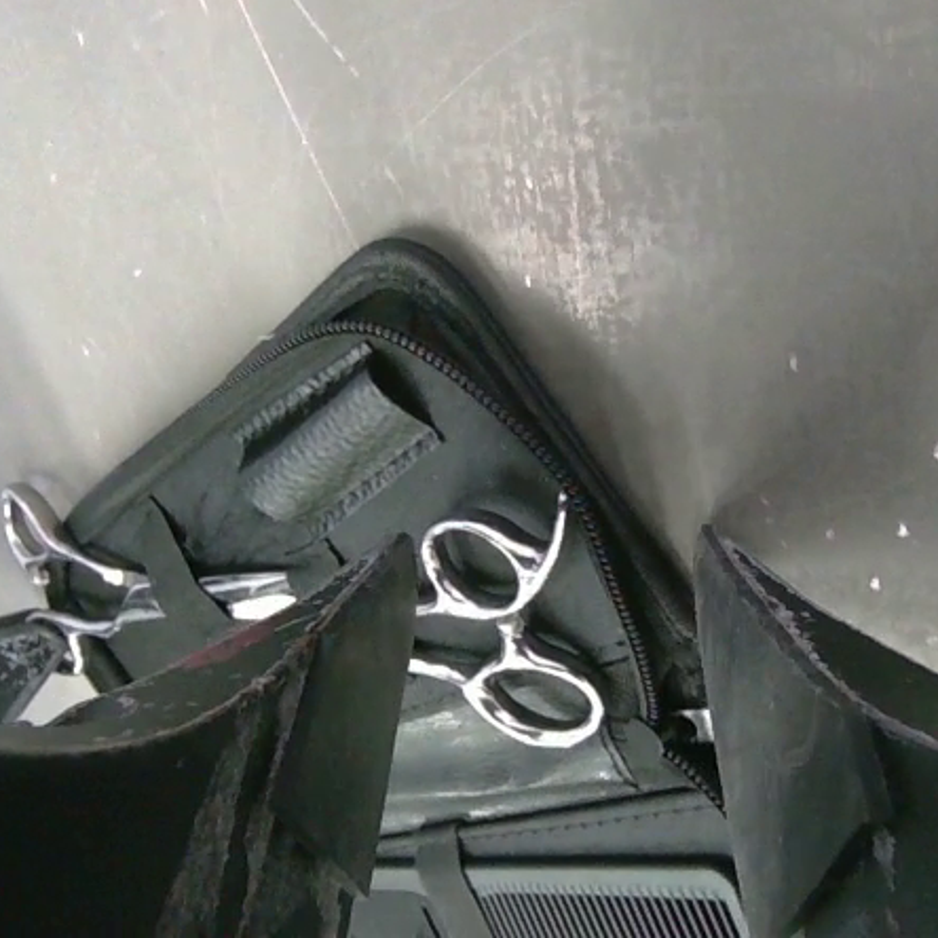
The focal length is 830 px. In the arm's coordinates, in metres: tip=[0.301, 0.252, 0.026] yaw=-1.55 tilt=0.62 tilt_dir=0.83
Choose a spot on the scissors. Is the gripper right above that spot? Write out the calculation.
Scissors: pixel (529, 556)
Going straight down, the gripper lands at: (571, 535)
Error right in the image ~ -0.008 m
Error up in the image ~ -0.007 m
Image right, in the arm's axes = (cos(yaw), sin(yaw)) = (cos(-1.55), sin(-1.55)) = (0.021, -1.000)
Image up, in the arm's axes = (-sin(yaw), cos(yaw)) = (1.000, 0.021)
Move = error right * image right + error up * image up = -0.008 * (0.021, -1.000) + (-0.007) * (1.000, 0.021) = (-0.007, 0.008) m
Target = tip + move = (0.301, 0.252) + (-0.007, 0.008) = (0.294, 0.260) m
Length of the move = sqrt((-0.007)**2 + 0.008**2) = 0.011 m
Lined up (within 0.02 m)? 0.011 < 0.02, so yes
